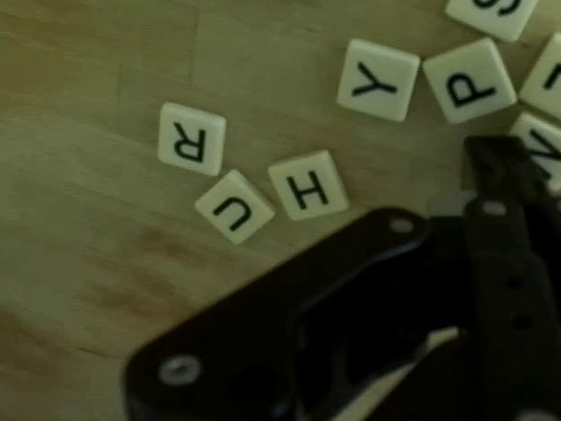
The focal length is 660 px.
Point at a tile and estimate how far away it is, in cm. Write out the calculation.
Position in the image: (471, 85)
Edges: (435, 96), (504, 68)
Size in pixels = √((504 - 435)² + (96 - 68)²) = 74 px
Actual size ≈ 1.9 cm
Distance from the camera = focal length × actual size / size in pixels = 660 × 1.9 / 74 = 16.9 cm
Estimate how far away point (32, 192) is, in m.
0.215
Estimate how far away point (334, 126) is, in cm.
18.3
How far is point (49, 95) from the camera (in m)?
0.197
